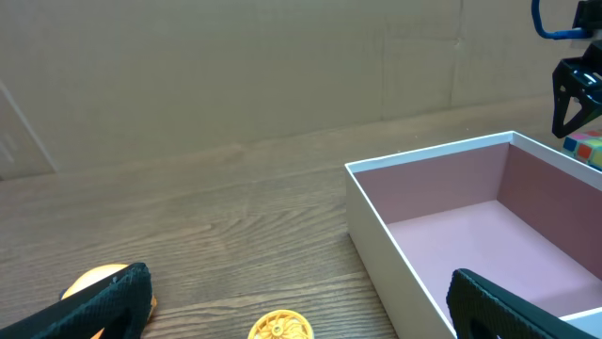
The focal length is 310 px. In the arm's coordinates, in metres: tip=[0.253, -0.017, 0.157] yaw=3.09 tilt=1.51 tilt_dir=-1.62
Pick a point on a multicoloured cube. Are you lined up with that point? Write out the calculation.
Multicoloured cube: at (581, 147)
Going straight down, the gripper lands: below the picture
Gap right in the picture ≈ 0.320 m
Gap up in the picture ≈ 0.259 m
Picture right, in the arm's axes = (cos(yaw), sin(yaw)) = (cos(3.09), sin(3.09)) = (-0.999, 0.052)
Picture up, in the arm's axes = (-sin(yaw), cos(yaw)) = (-0.052, -0.999)
Move = gap right × picture right + gap up × picture up = 0.320 × (-0.999, 0.052) + 0.259 × (-0.052, -0.999) = (-0.333, -0.242) m
Target = tip + move = (0.253, -0.017) + (-0.333, -0.242) = (-0.080, -0.259) m
Distance to move = √((-0.333)² + (-0.242)²) = 0.412 m
Lined up (within 0.02 m)? 0.412 ≥ 0.02, so no
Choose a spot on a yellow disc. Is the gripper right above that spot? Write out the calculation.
Yellow disc: at (283, 324)
Going straight down, the gripper lands: below the picture
Gap right in the picture ≈ -0.030 m
Gap up in the picture ≈ 0.082 m
Picture right, in the arm's axes = (cos(yaw), sin(yaw)) = (cos(3.09), sin(3.09)) = (-0.999, 0.052)
Picture up, in the arm's axes = (-sin(yaw), cos(yaw)) = (-0.052, -0.999)
Move = gap right × picture right + gap up × picture up = -0.030 × (-0.999, 0.052) + 0.082 × (-0.052, -0.999) = (0.026, -0.083) m
Target = tip + move = (0.253, -0.017) + (0.026, -0.083) = (0.279, -0.100) m
Distance to move = √(0.026² + (-0.083)²) = 0.087 m
Lined up (within 0.02 m)? 0.087 ≥ 0.02, so no
